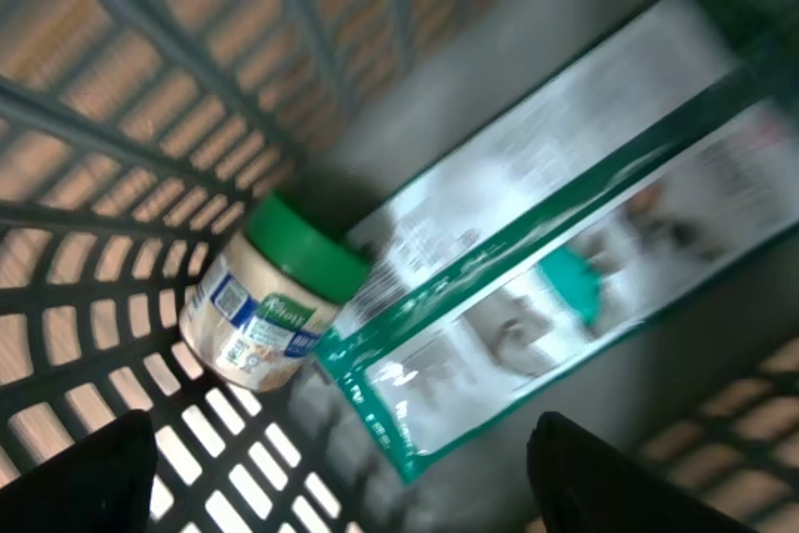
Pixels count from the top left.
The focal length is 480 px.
Input: Does the jar at pixel (x=280, y=282) measure less than 64 mm from side to side? Answer yes or no.
Output: no
